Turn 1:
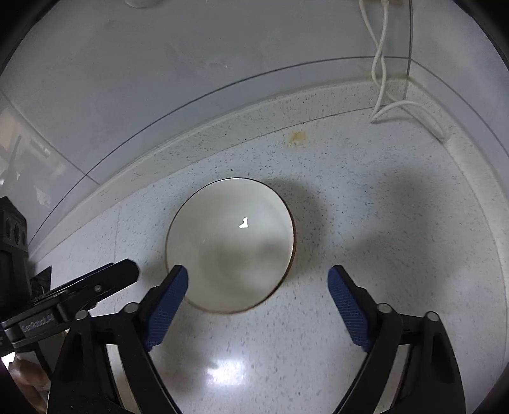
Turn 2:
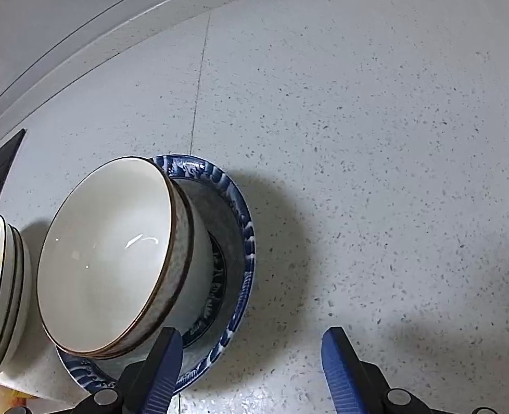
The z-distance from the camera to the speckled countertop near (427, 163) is 21.2 centimetres.
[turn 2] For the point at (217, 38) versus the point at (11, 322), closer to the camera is the point at (11, 322).
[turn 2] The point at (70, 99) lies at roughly 51.5 centimetres from the camera.
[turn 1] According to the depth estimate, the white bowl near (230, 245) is 21.4 centimetres from the camera.
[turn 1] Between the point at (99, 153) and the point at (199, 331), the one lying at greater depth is the point at (99, 153).
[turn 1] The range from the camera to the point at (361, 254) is 18.0 centimetres.
